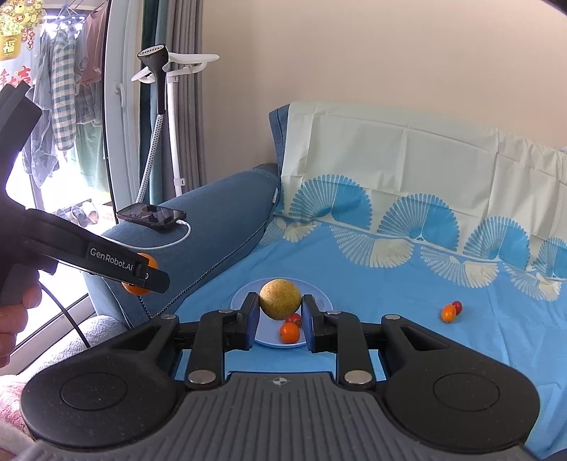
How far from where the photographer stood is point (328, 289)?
579mm

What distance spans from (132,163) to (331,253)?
0.965 meters

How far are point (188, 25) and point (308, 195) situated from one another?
36.77 inches

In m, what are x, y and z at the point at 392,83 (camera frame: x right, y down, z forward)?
(0.366, -0.511, 0.715)

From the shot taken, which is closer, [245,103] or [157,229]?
[157,229]

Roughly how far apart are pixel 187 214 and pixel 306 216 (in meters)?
0.389

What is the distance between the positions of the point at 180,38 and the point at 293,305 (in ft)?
3.924

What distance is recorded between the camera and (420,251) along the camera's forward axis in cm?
70.2

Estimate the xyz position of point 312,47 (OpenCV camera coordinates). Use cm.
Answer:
(11.3, -69.4, 78.3)

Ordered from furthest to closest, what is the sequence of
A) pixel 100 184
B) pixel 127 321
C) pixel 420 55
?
pixel 100 184, pixel 420 55, pixel 127 321

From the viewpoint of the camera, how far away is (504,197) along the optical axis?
0.606 metres

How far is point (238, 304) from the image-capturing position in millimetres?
496

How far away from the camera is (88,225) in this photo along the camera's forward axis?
6.560 feet

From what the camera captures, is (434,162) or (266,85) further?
(266,85)

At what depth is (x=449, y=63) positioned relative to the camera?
1.952 feet

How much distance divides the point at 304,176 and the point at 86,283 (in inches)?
26.04

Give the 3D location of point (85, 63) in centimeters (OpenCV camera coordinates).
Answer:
(-113.1, -101.1, 96.2)

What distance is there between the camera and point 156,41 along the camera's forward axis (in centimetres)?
69.0

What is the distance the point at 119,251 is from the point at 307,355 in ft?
1.199

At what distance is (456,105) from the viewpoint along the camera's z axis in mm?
638

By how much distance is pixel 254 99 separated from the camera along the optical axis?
3.193ft

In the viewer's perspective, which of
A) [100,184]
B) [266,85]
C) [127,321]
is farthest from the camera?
[100,184]

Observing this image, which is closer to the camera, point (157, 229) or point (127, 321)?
point (127, 321)
